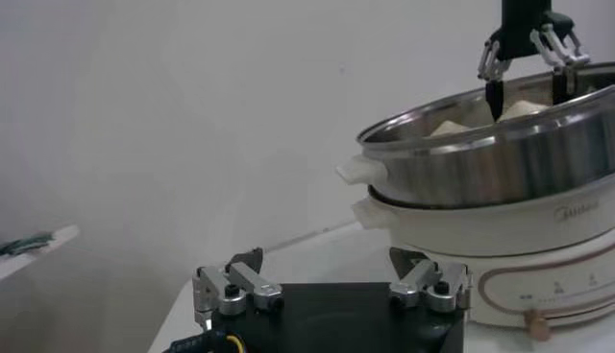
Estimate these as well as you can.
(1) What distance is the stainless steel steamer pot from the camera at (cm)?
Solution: 28.2
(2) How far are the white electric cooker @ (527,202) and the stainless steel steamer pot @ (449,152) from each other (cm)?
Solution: 7.7
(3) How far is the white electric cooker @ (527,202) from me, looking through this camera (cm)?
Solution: 26.8
